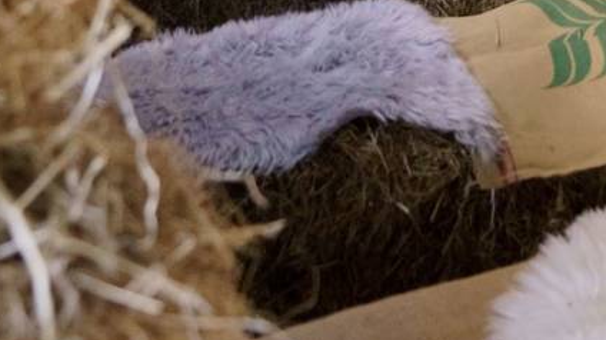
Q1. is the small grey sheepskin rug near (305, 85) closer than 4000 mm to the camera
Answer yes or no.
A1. yes

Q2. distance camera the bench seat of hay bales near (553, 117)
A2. roughly 254.4 cm

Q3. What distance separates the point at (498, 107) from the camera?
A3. roughly 253.6 cm

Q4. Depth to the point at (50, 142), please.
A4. roughly 147.4 cm

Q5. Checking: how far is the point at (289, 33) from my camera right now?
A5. roughly 262.5 cm

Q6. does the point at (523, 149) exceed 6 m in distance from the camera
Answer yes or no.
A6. no

